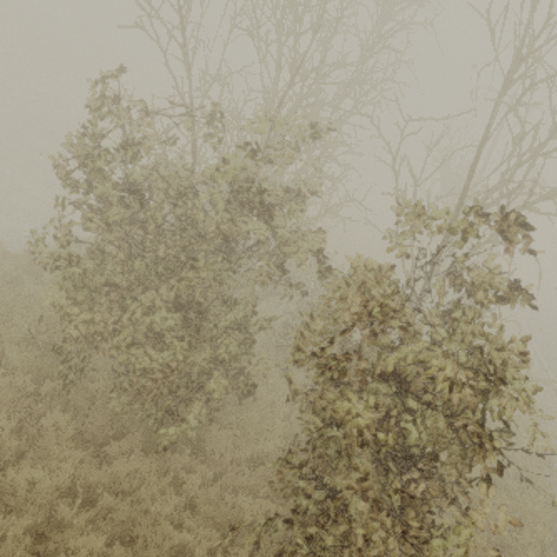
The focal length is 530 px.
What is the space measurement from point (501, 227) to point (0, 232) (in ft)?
52.6

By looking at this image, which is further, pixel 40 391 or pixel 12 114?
pixel 12 114

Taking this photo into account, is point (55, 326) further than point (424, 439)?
Yes

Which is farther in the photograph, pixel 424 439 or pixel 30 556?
pixel 30 556

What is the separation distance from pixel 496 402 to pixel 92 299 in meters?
7.03

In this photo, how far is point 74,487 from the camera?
28.0ft

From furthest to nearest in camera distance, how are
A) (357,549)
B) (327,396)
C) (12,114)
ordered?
1. (12,114)
2. (357,549)
3. (327,396)

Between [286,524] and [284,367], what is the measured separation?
7.78 metres

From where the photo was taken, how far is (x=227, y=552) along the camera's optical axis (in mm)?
8397

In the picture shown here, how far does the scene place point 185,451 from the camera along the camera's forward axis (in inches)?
375

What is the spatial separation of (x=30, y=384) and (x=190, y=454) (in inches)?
117

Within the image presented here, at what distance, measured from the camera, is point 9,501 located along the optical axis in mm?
7597

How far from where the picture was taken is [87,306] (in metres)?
9.24

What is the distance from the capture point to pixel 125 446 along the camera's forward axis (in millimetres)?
9194

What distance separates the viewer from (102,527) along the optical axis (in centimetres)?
772

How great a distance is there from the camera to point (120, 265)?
884 cm

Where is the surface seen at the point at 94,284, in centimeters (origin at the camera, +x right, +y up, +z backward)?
(-277, 0, -907)

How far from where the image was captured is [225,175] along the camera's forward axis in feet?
25.7

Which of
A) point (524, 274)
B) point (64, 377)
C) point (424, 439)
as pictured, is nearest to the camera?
point (424, 439)

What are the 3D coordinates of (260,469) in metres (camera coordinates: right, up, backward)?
(-0.17, -3.01, -9.41)

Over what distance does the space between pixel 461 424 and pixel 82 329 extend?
6.07m

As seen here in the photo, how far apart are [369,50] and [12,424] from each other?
12.5 metres
